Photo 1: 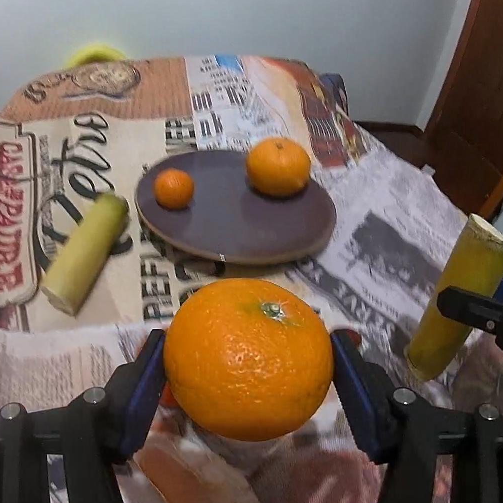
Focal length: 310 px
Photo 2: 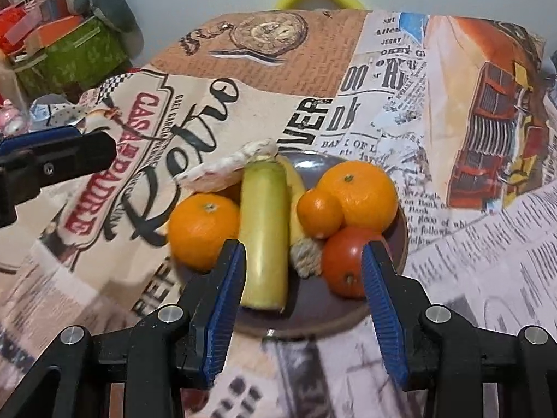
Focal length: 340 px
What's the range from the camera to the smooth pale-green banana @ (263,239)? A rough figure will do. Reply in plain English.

The depth is 22 centimeters.

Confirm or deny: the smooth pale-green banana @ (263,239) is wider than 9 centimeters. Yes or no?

no

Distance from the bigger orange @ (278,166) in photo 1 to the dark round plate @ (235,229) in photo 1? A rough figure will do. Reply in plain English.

It comes to 8 centimeters.

